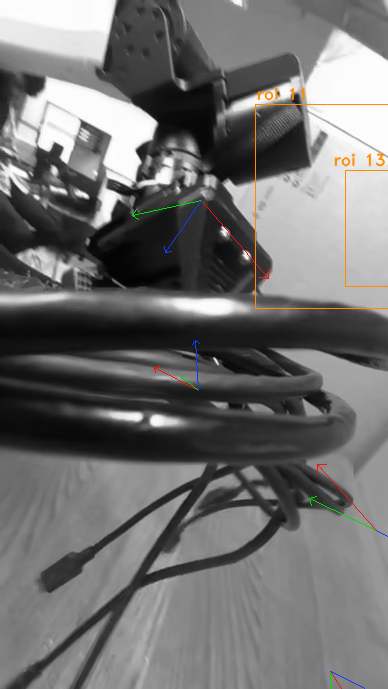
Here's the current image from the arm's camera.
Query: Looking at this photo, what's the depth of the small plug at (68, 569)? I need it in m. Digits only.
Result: 0.377
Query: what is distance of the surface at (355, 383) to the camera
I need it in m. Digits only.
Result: 0.892
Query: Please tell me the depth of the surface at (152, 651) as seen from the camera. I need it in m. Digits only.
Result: 0.350
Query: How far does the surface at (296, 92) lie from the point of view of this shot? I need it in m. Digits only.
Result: 0.218
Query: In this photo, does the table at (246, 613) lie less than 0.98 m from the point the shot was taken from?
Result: yes
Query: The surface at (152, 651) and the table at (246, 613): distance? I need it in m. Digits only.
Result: 0.134
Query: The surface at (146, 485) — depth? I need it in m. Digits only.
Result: 0.533
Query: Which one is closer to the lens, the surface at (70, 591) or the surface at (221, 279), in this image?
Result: surface at (221, 279)
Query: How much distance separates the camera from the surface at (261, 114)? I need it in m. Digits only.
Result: 0.228
